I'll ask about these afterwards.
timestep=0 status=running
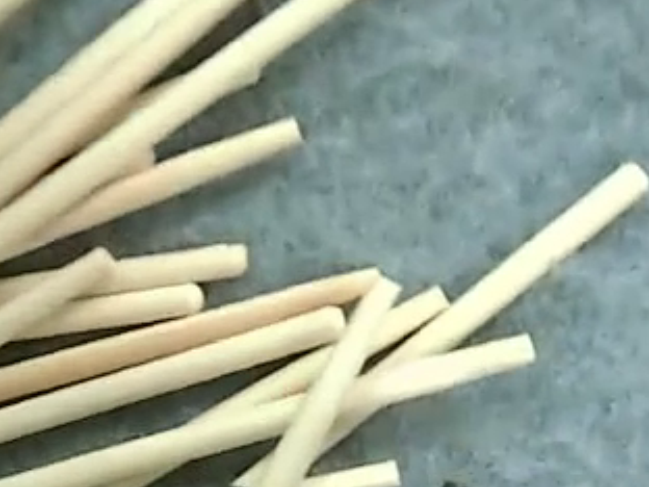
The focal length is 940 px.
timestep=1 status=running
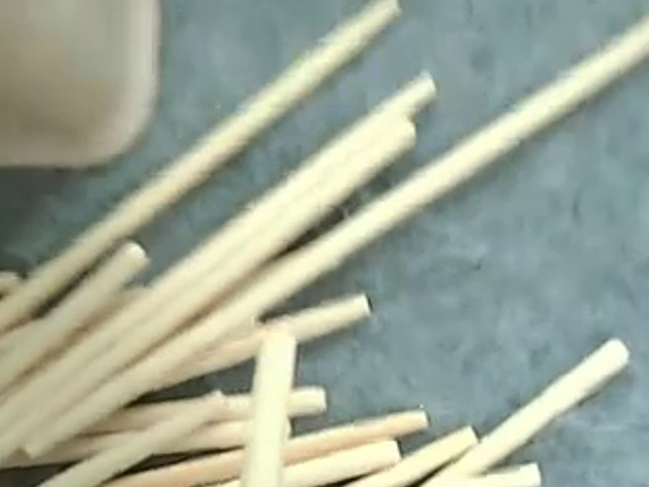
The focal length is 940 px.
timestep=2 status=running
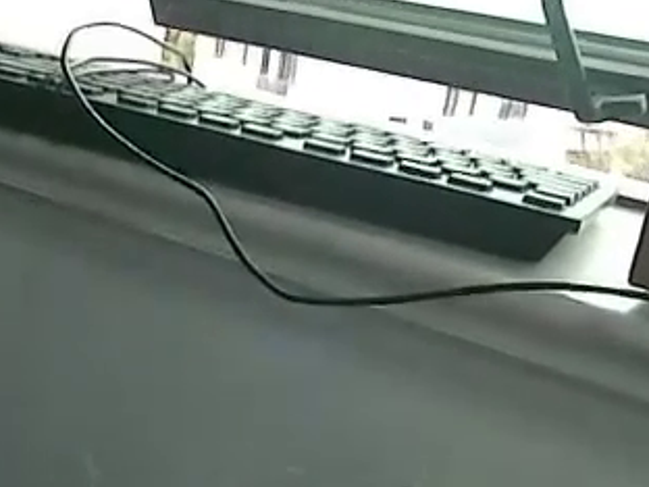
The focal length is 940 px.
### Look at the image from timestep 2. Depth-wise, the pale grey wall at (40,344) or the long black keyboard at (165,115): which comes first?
The long black keyboard.

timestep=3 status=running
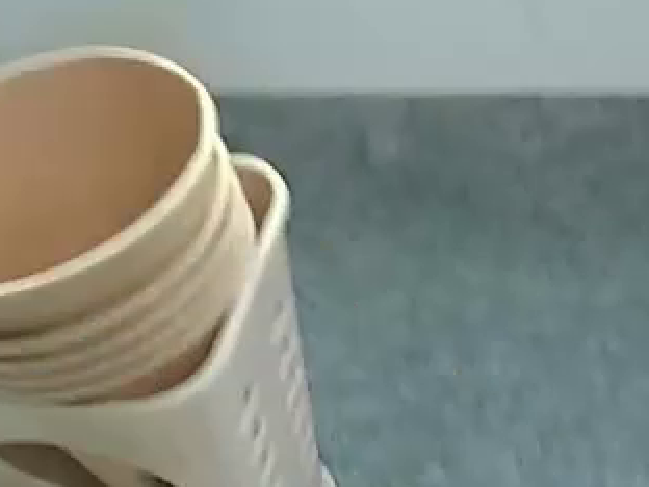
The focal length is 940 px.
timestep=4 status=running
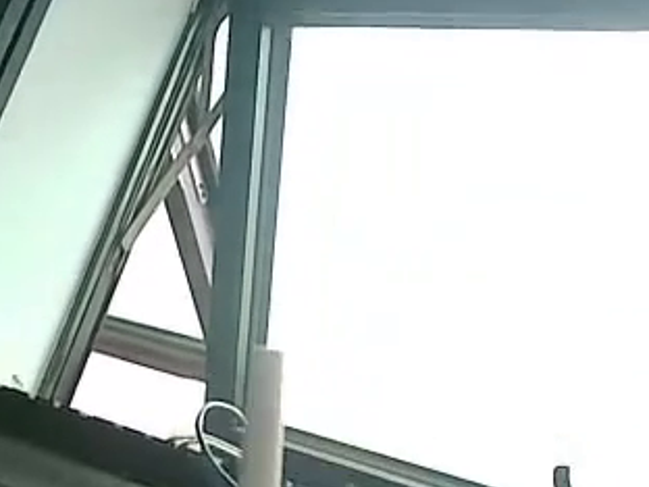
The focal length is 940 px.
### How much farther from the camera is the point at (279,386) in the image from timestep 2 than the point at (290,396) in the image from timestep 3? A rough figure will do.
6in.

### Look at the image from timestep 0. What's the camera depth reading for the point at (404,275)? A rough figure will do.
~6in.

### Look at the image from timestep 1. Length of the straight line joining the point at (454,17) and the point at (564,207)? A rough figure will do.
~2in.

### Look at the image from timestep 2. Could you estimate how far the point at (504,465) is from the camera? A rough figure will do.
~14in.

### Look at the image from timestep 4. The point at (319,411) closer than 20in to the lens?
No.

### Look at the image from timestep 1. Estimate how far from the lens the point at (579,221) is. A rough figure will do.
~8in.

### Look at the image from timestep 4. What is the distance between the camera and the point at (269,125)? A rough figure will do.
~36in.

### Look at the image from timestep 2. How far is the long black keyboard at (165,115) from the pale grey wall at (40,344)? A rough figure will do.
~7in.

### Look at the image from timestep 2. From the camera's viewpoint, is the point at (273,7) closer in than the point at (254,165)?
No.

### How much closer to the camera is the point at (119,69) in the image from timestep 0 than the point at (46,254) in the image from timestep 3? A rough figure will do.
3in.

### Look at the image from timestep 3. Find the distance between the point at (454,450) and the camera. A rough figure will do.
~13in.

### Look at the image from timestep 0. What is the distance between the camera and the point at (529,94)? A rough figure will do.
~6in.

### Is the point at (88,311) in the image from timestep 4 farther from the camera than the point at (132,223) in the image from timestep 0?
Yes.

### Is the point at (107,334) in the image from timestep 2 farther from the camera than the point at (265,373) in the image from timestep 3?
Yes.

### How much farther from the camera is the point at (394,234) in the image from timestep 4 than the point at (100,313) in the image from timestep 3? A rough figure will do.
26in.

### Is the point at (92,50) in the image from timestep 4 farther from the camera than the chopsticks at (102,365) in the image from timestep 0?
Yes.

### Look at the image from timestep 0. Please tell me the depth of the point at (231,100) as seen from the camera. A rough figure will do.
~6in.

